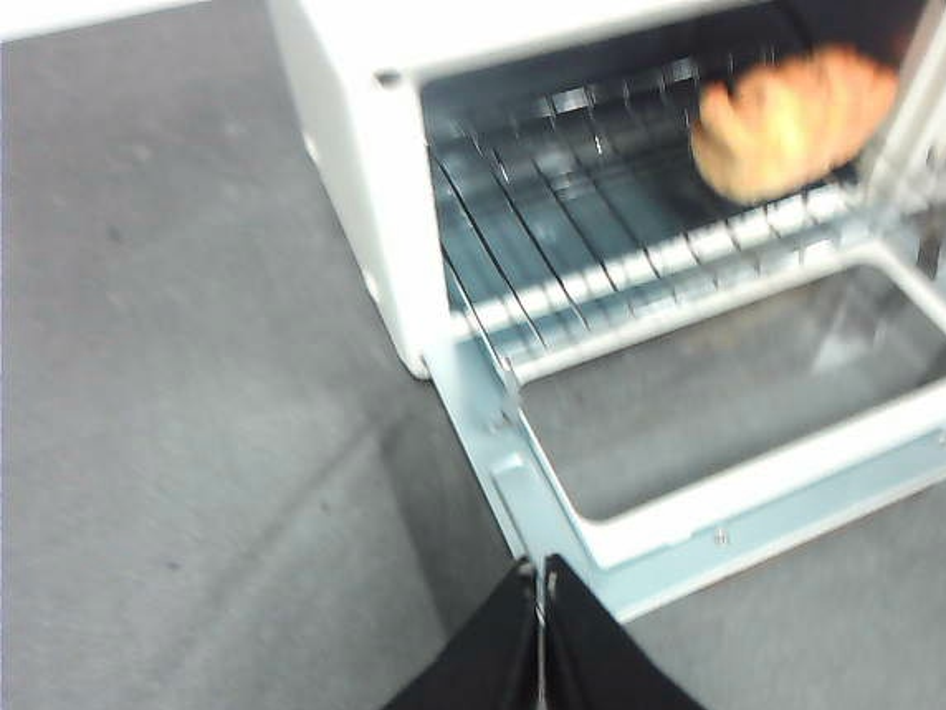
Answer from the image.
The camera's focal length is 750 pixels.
To grasp the golden-orange bread at (799, 116), what opening width is needed? Give it in mm. Best guess: 62 mm.
Judging from the image, how far is the oven at (688, 379) from the golden-orange bread at (799, 116)? Give it in mm. ~144 mm
Range to the golden-orange bread at (799, 116)? Give it in mm. I'd estimate 372 mm.
